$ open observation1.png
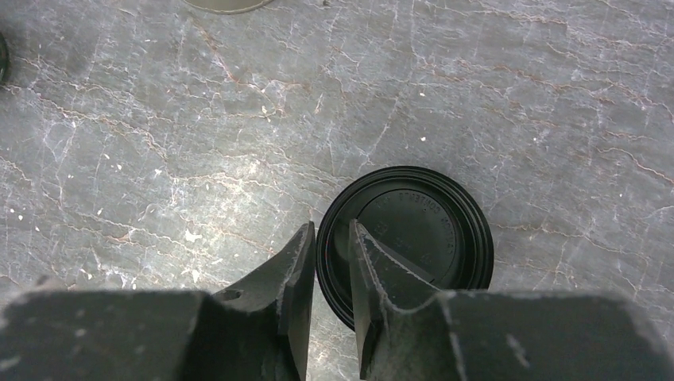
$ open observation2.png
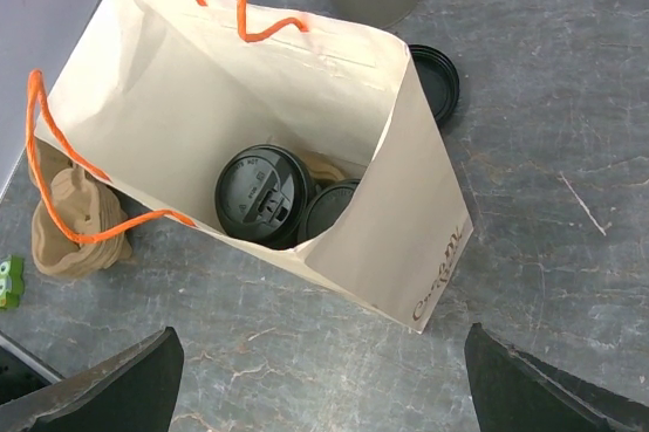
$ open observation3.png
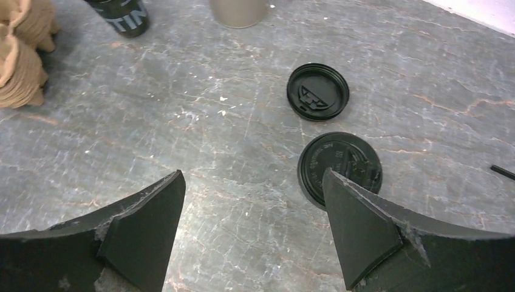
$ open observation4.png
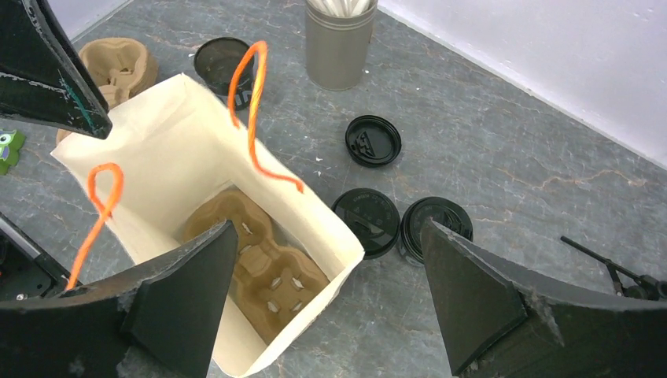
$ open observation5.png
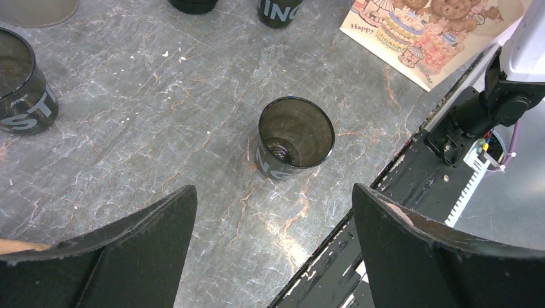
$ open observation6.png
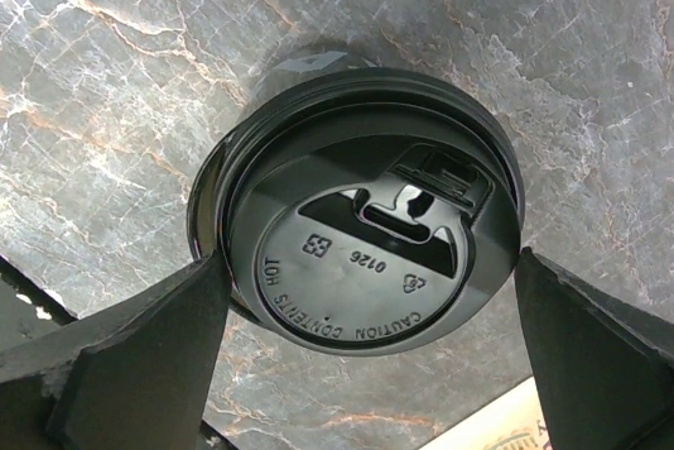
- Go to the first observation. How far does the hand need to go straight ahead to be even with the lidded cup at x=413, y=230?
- Measured along the approach axis, the fingertips are short of the lidded cup at x=413, y=230 by 0.020 meters.
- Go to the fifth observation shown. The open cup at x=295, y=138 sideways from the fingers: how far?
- The arm's lateral step to align the jaws with the open cup at x=295, y=138 is 0.029 meters to the right.
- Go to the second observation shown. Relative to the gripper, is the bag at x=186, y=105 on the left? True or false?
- True.
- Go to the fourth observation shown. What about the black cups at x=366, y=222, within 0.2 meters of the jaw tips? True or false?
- False.
